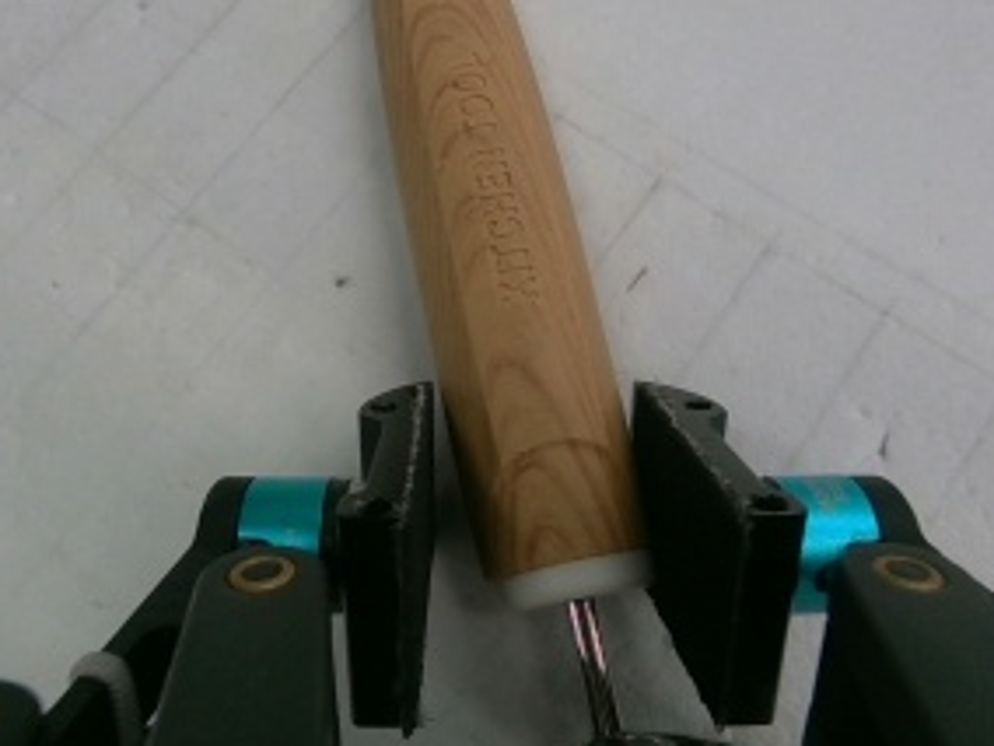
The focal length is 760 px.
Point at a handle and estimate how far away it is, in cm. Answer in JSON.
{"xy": [533, 411], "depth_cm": 8.9}
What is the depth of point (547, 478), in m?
0.087
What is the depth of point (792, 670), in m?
0.086
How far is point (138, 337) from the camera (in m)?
0.115
